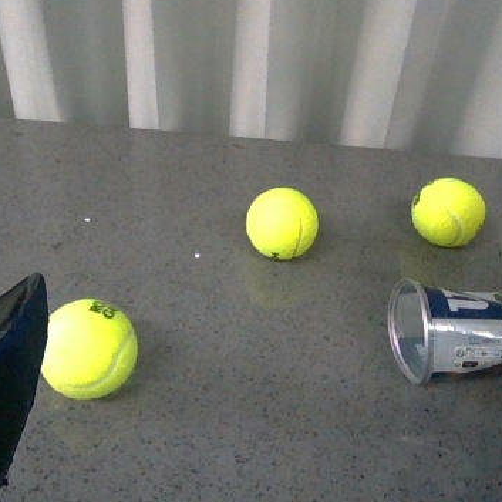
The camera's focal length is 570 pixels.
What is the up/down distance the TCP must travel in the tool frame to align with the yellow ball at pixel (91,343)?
Down: 20.3cm.
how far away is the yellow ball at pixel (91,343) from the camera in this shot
36.4cm.
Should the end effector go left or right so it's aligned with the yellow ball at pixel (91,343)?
Left.
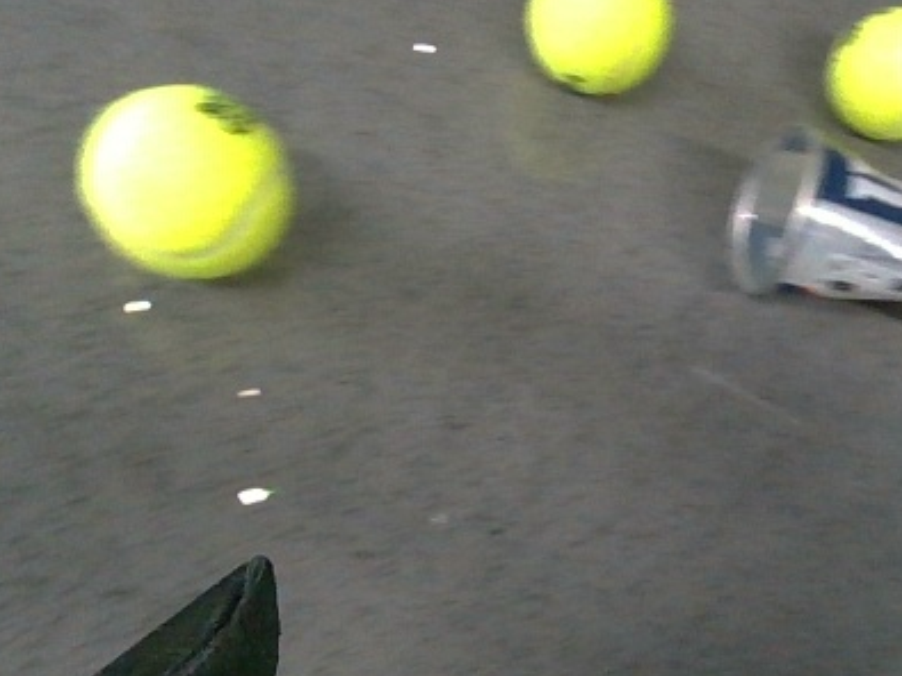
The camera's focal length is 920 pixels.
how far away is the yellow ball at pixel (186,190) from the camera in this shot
28.8cm.
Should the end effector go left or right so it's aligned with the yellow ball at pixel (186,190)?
Left.
